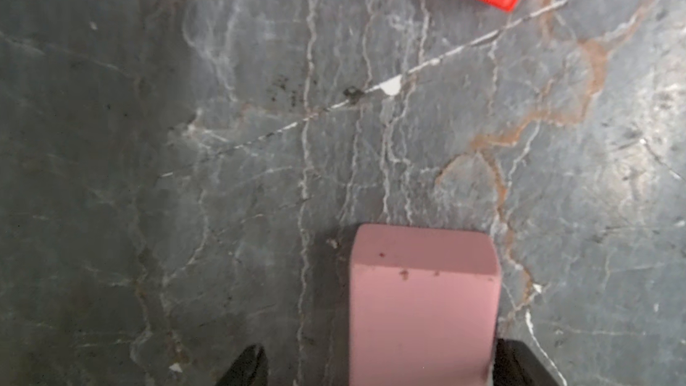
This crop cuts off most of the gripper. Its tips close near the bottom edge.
the pink block seen at (423, 298) sideways distance from gripper - 8 mm to the right.
lens-to-pink block seen at (423, 298) distance - 81 mm.
vertical end effector jog to the pink block seen at (423, 298) in wrist frame - 26 mm up.
